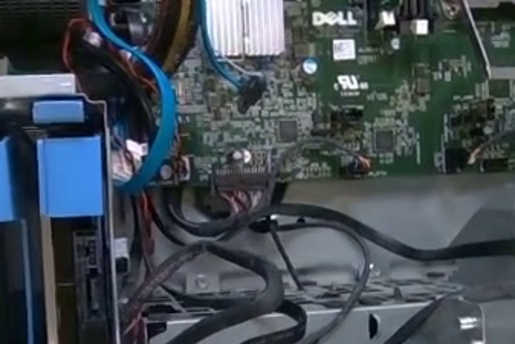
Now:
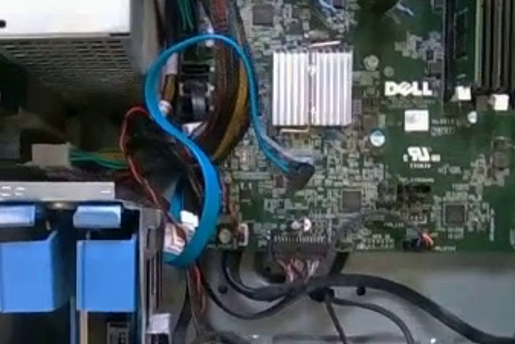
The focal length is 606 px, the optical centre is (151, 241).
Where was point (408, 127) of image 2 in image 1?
[337, 56]
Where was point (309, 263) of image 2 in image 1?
[252, 195]
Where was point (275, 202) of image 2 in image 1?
[214, 135]
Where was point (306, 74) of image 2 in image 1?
[238, 3]
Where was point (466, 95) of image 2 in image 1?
[391, 20]
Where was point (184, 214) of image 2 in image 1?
[129, 143]
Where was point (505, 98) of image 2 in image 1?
[424, 23]
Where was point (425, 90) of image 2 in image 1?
[350, 20]
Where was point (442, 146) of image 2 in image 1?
[368, 73]
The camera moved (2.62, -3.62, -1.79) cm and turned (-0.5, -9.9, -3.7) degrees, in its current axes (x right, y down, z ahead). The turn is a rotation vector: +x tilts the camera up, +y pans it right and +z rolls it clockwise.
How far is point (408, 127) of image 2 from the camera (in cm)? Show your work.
Same point in image 1: (337, 56)
Lens distortion: small
Corrected for the turn = (337, 56) rotated by (0.5, 9.9, 3.7) degrees = (473, 53)
Parallax in y = 53 − 127 = -74 px
Pixels from centre = 53 − 241 = -188 px
Depth = (focal length × move down − pixels from centre × move ahead) ÷ parallax = (606 × (-3.62) − (-188) × (-1.79)) ÷ (-74) = (-2193.72 − 336.52) ÷ (-74) = -2530.24 ÷ (-74) = 34.2 cm
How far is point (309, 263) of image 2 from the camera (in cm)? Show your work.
Same point in image 1: (252, 195)
Lens distortion: small
Corrected for the turn = (252, 195) rotated by (0.5, 9.9, 3.7) degrees = (367, 198)
Parallax in y = 198 − 263 = -65 px
Pixels from centre = 198 − 241 = -43 px
Depth = (focal length × move down − pixels from centre × move ahead) ÷ parallax = (606 × (-3.62) − (-43) × (-1.79)) ÷ (-65) = (-2193.72 − 76.97) ÷ (-65) = -2270.69 ÷ (-65) = 34.9 cm
